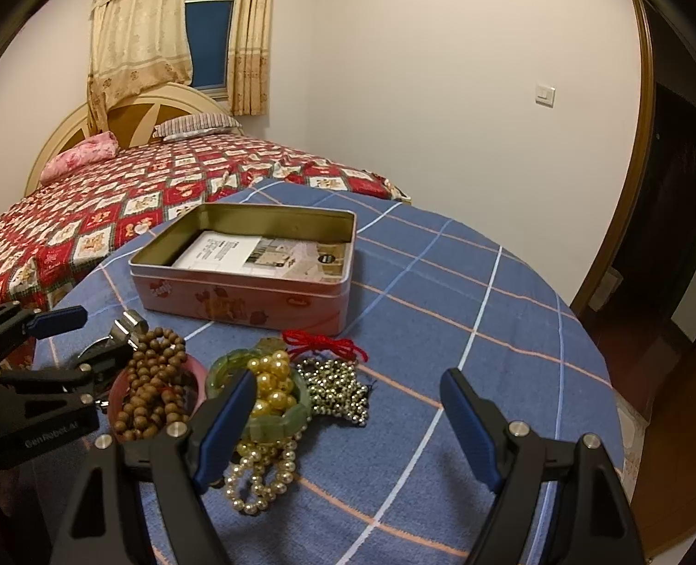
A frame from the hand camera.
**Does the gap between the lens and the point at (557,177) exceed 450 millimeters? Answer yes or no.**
Yes

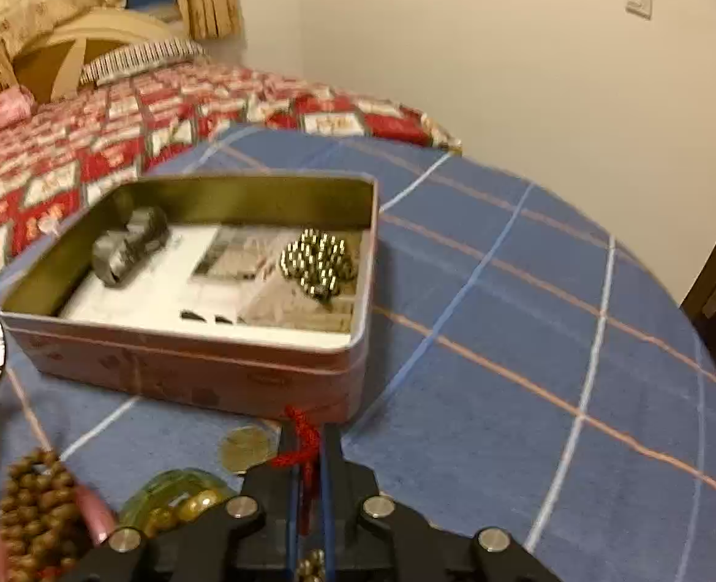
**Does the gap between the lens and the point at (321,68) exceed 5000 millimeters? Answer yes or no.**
No

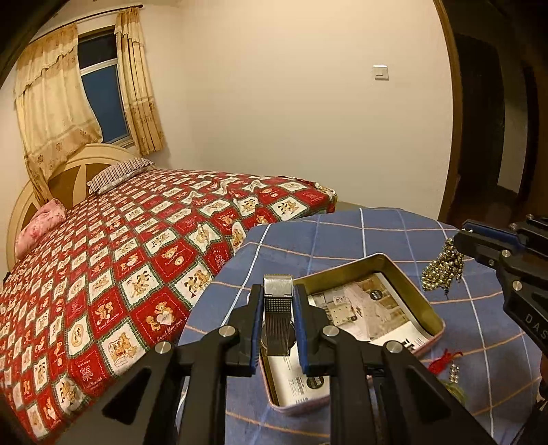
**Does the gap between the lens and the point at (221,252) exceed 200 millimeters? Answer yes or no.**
Yes

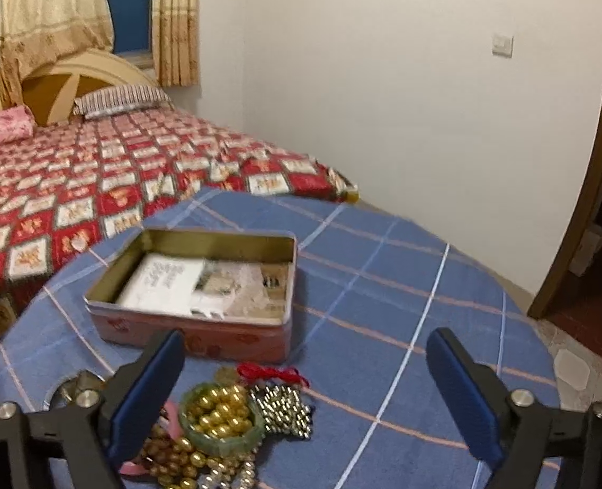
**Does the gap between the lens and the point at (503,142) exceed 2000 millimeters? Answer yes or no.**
No

